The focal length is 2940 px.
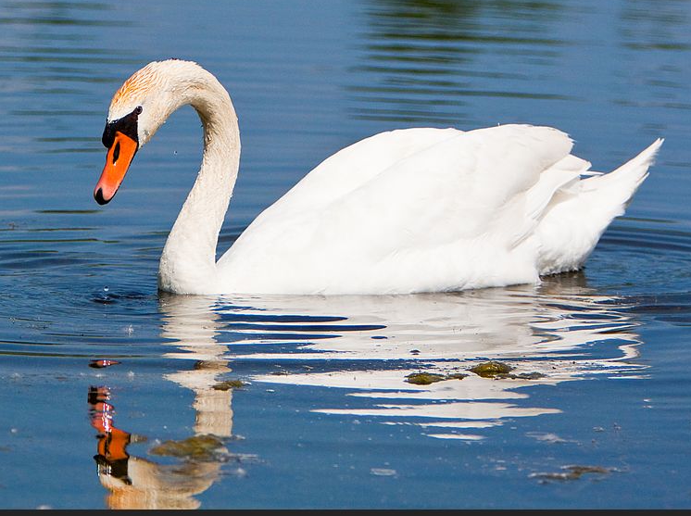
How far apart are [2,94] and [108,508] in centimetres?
2035

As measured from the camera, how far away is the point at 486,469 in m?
12.2

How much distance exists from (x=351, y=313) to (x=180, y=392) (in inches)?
143

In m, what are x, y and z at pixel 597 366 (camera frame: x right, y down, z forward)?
(1.34, 0.57, 15.55)

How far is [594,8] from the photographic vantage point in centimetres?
4942

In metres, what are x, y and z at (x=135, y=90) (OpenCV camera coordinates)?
(-1.26, -1.00, 17.60)

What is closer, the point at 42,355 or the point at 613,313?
the point at 42,355

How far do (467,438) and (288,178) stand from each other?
42.6ft

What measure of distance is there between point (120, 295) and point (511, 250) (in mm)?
3205

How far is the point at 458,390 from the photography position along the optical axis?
14380 mm

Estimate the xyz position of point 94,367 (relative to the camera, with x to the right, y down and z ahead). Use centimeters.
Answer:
(-126, 55, 1475)

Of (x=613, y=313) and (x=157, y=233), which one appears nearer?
(x=613, y=313)

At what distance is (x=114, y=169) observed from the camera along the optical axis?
17.1m

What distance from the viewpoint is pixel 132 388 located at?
14.1 meters

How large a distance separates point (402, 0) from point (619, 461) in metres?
38.0

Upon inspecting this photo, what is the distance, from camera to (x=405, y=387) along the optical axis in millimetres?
14435

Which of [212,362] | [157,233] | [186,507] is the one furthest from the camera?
[157,233]

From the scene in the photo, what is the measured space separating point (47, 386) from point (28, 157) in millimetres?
12274

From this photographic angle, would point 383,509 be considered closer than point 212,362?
Yes

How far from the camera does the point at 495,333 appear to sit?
56.2ft

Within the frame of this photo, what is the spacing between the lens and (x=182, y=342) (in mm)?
15913

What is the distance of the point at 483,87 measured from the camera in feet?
112

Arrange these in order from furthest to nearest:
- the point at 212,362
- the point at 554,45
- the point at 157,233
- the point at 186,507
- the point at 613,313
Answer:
the point at 554,45, the point at 157,233, the point at 613,313, the point at 212,362, the point at 186,507
